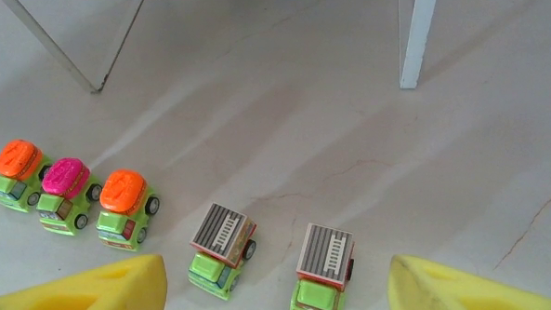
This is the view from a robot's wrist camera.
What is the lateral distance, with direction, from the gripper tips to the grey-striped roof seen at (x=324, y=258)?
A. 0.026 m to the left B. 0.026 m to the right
B

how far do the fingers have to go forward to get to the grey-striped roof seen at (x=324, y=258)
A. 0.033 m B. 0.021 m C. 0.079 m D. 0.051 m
C

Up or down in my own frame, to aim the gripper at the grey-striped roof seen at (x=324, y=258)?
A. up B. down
B

